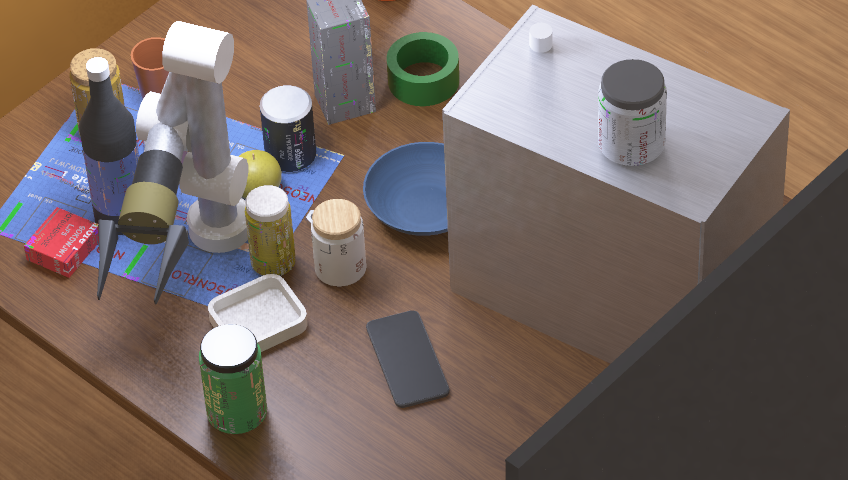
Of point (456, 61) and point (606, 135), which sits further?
point (456, 61)

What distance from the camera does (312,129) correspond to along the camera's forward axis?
4459mm

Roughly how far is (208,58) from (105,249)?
289mm

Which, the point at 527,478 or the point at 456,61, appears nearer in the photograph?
the point at 527,478

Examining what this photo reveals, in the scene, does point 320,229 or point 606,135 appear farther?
point 320,229

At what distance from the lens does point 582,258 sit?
411.3 centimetres

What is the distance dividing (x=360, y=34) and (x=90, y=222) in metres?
0.464

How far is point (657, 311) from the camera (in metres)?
4.099

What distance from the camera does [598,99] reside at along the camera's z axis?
155.82 inches

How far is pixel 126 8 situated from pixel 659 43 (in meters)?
1.034

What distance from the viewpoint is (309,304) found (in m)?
4.327

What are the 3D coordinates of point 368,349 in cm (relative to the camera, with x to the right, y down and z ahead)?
(-7.6, 14.9, 426.9)

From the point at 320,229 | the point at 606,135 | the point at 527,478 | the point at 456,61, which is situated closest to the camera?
the point at 527,478

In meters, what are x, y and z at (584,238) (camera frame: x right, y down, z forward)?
(0.209, -0.002, 4.081)

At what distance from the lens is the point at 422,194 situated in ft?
14.603

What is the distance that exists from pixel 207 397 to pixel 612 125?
661mm

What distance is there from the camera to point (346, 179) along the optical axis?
176.42 inches

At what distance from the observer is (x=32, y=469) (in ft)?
16.265

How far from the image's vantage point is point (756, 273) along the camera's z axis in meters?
3.772

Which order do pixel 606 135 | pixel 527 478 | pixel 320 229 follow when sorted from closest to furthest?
pixel 527 478
pixel 606 135
pixel 320 229

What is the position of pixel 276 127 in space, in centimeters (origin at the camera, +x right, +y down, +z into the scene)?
(-20.8, -15.9, 442.2)

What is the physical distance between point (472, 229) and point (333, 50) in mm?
400

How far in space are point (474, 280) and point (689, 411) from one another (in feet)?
1.792
